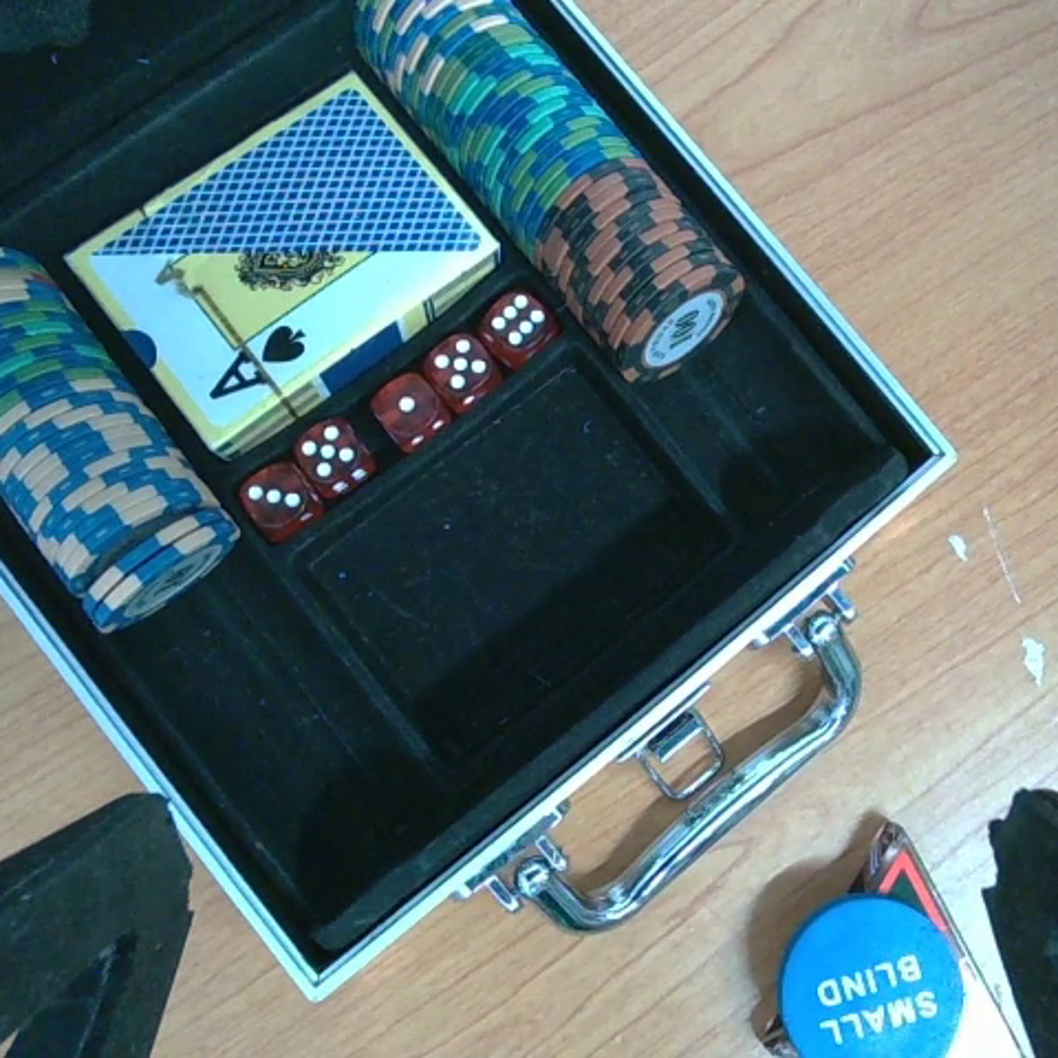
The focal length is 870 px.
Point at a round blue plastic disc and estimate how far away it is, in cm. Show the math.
Location: (871, 975)
Edge pixels: (781, 976), (959, 976)
Apparent size = 959 - 781 = 178 px
Physical size ~ 4.7 cm
Distance = focal length * physical size / apparent size = 870 * 4.7 / 178 = 23.0 cm
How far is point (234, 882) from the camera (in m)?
0.197
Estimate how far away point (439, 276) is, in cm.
22.3
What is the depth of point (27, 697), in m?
0.231
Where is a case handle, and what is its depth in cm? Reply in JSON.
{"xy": [587, 913], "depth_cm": 21.7}
